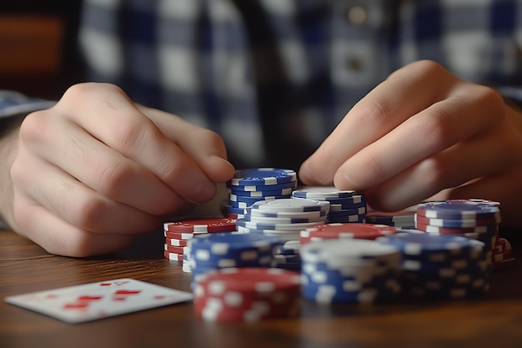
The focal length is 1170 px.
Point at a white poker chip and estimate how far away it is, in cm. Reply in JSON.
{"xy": [291, 205], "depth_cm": 54.6}
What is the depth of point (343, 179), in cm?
58.7
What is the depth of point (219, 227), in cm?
57.2
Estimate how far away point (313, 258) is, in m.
0.456
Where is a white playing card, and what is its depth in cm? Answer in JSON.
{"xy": [98, 300], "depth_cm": 46.6}
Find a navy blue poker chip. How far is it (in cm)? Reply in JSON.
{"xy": [459, 209], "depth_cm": 51.8}
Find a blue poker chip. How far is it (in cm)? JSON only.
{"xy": [429, 243], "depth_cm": 47.7}
